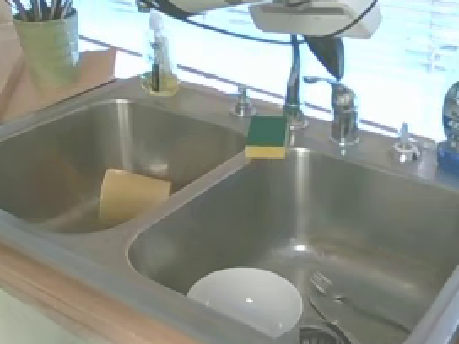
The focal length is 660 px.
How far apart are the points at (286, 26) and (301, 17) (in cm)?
3.9
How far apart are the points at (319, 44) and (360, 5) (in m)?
0.123
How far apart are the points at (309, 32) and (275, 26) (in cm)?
5.7
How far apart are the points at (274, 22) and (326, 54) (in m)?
0.088
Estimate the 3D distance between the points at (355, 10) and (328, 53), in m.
0.126
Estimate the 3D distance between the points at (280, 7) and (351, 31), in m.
0.111
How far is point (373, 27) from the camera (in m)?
0.847
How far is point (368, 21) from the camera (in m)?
0.839
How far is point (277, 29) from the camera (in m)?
0.950
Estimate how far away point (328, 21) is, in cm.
87.4
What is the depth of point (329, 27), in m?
0.883
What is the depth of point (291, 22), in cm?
92.1
